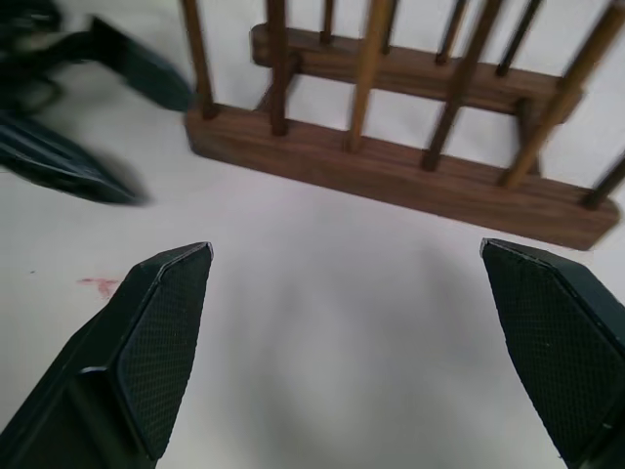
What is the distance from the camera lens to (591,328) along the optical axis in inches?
2.48

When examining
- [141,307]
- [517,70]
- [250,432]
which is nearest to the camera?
[141,307]

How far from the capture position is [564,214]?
0.554 feet

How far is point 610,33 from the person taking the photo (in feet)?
0.416

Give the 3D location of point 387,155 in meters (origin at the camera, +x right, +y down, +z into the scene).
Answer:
(0.039, -0.038, 0.189)

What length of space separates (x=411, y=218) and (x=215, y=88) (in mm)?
149

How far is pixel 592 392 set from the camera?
0.062 m

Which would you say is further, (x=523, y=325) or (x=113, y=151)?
(x=113, y=151)

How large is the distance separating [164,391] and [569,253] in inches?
7.17

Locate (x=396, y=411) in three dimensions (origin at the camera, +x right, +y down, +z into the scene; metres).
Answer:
(0.030, 0.059, 0.127)

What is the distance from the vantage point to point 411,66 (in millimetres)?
242

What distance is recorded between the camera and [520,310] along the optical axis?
8.4cm

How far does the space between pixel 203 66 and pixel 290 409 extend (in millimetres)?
149

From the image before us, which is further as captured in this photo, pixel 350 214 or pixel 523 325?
pixel 350 214

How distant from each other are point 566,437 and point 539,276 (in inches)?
1.15

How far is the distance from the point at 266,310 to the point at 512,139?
18.1 cm

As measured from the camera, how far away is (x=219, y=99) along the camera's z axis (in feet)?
0.783

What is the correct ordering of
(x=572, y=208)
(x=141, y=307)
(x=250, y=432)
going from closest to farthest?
(x=141, y=307) < (x=250, y=432) < (x=572, y=208)

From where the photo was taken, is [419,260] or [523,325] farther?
[419,260]

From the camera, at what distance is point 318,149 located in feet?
0.619

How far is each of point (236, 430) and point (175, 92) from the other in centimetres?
17.5

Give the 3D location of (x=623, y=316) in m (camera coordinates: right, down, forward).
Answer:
(0.053, 0.014, 0.064)

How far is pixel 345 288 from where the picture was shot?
0.159m
